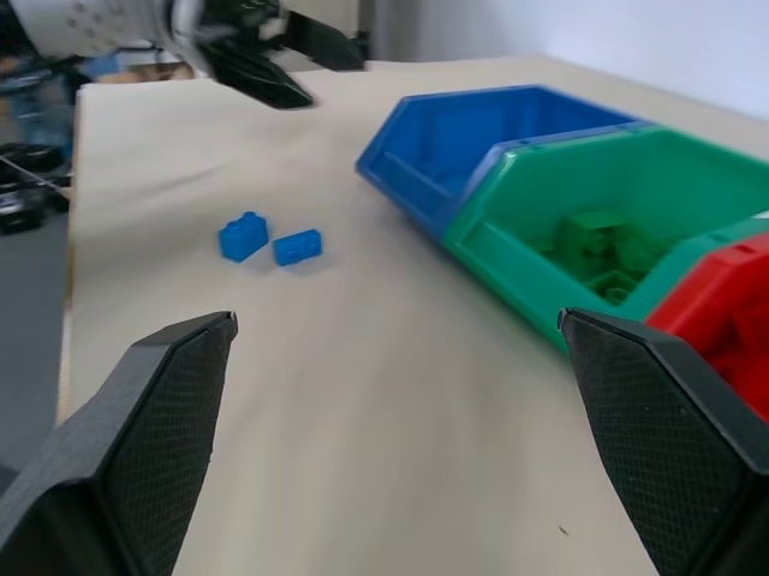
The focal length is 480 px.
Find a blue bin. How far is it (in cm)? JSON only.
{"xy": [439, 144], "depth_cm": 37.5}
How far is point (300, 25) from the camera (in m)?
0.333
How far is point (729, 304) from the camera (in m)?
0.191
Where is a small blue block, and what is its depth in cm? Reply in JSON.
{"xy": [300, 246], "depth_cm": 30.1}
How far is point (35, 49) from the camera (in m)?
0.294
